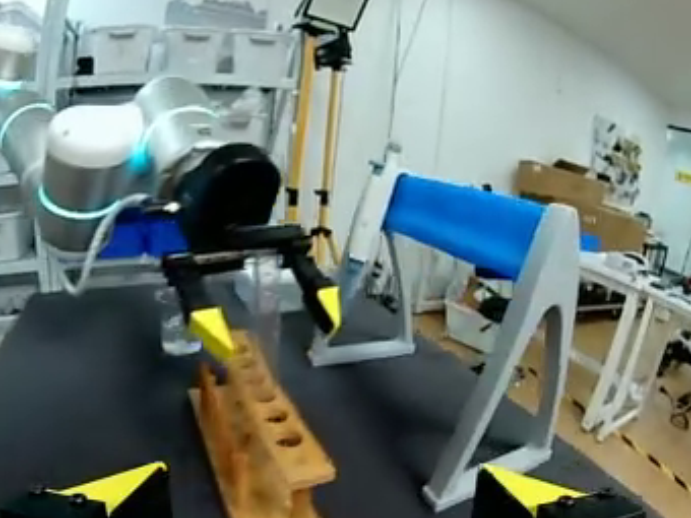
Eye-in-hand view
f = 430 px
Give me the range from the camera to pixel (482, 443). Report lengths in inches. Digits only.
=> 16.9
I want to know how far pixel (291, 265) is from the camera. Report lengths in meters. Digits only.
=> 0.381
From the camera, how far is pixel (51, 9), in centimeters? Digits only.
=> 133.6
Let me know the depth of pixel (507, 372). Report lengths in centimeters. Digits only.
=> 31.1
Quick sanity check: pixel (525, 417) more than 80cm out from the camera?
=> no
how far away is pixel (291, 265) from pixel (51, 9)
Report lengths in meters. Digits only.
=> 1.949
